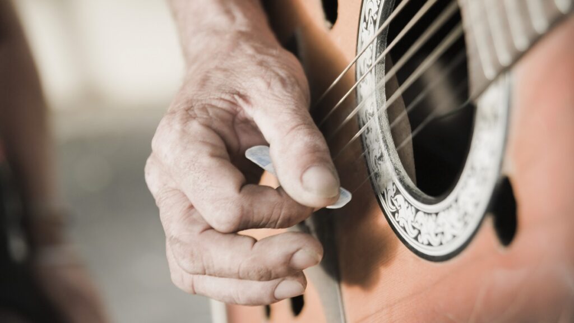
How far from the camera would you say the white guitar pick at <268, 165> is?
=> 10 in
